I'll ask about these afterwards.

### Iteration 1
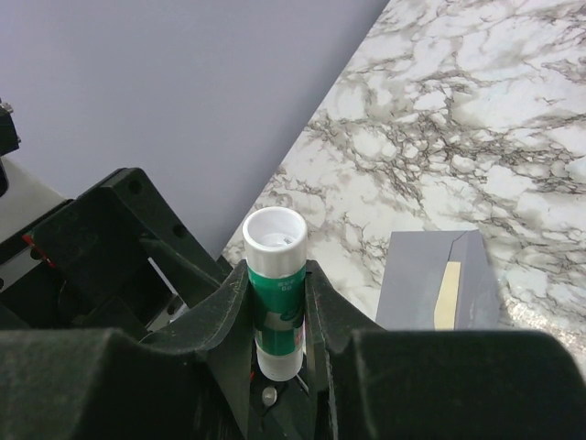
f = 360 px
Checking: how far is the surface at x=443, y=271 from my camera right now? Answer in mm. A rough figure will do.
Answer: 467 mm
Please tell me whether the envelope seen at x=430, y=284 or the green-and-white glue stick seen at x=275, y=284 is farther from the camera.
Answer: The envelope

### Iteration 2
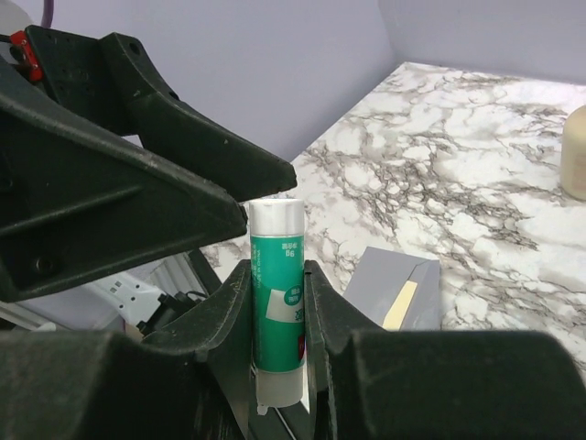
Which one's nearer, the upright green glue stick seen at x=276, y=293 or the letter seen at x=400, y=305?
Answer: The upright green glue stick
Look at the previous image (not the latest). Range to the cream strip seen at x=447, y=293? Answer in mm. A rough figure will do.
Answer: 453 mm
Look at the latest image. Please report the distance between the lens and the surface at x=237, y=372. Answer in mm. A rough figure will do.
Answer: 101 mm

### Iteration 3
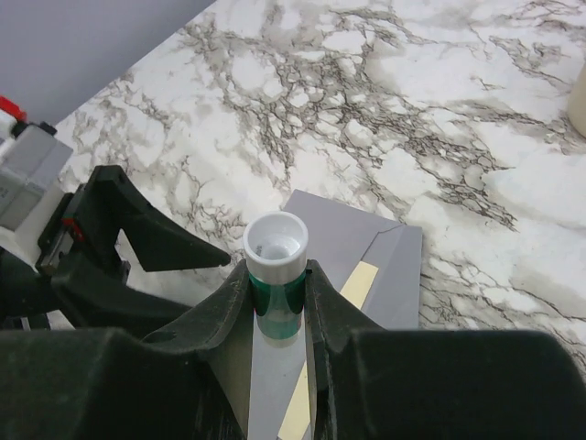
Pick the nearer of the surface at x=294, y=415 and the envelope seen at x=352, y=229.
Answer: The surface at x=294, y=415
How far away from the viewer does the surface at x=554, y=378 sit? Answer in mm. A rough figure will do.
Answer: 31 mm
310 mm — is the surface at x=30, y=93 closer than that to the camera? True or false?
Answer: False
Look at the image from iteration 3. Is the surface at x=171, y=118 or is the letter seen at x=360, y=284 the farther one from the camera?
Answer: The surface at x=171, y=118

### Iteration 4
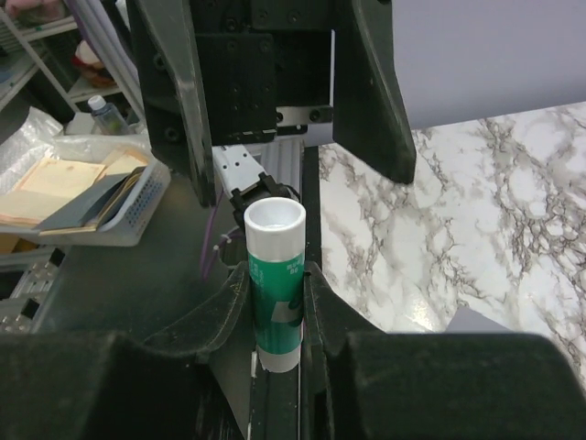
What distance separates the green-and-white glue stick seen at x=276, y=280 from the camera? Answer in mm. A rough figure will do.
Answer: 120 mm
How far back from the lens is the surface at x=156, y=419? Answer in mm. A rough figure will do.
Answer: 52 mm
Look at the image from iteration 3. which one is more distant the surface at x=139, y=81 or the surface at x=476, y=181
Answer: The surface at x=139, y=81

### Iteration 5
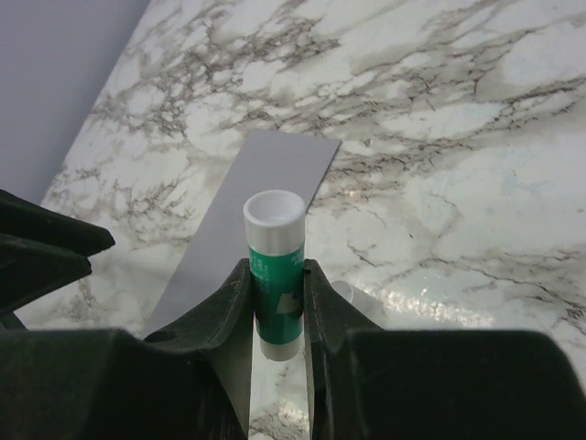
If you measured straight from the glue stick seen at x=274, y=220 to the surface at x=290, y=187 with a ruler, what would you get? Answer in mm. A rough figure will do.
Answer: 179 mm
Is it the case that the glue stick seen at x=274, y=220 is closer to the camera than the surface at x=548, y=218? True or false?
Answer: True
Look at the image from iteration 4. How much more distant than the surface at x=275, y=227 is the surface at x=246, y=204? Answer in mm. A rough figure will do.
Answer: 411 mm

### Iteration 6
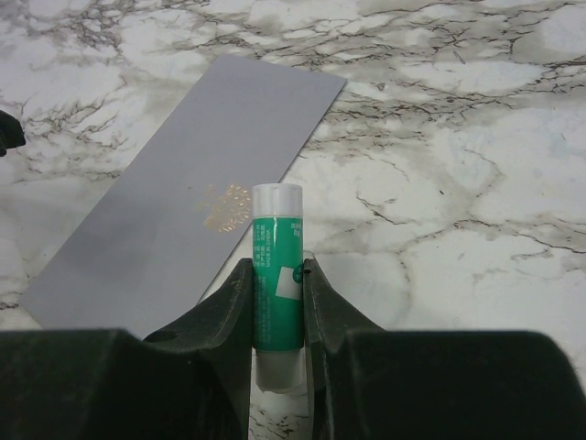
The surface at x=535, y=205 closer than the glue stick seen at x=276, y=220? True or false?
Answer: False
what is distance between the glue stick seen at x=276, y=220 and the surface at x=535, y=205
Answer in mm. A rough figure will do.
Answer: 120 mm
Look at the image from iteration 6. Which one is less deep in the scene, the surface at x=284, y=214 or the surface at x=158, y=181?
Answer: The surface at x=284, y=214
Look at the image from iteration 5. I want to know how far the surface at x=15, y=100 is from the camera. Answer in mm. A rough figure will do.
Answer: 612 mm
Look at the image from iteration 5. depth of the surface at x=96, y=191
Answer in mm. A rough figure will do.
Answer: 507 mm
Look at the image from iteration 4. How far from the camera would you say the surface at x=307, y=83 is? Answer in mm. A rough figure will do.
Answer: 186 mm
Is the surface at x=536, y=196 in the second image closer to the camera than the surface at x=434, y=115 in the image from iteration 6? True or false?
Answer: False
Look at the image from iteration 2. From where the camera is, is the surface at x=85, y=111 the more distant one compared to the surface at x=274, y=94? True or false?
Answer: False
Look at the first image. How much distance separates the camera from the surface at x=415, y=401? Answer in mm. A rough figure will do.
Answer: 31 mm
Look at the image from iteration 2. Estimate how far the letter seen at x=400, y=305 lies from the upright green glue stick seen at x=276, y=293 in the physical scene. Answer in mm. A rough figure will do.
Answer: 442 mm
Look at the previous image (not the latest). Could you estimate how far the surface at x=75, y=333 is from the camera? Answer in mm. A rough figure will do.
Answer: 35 mm
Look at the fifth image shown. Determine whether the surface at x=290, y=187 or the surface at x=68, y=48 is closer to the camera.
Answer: The surface at x=290, y=187
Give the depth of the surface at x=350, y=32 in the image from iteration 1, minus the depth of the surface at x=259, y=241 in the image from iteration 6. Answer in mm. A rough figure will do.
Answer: 687 mm
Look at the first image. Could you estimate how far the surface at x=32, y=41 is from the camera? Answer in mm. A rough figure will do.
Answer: 531 mm
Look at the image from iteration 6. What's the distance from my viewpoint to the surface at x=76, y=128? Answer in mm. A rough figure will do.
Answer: 284 mm
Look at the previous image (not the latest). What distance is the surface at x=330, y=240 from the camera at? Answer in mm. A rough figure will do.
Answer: 245 mm
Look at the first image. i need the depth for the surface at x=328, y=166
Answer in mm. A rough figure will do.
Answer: 699 mm
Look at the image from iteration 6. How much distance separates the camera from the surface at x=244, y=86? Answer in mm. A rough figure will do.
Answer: 251 mm
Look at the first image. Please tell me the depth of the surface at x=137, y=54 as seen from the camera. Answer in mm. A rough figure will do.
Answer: 610 mm
